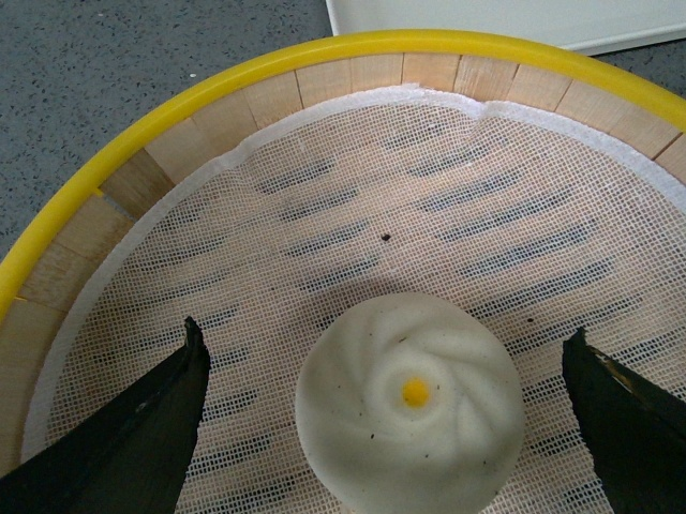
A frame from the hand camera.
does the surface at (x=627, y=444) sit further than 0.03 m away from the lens yes
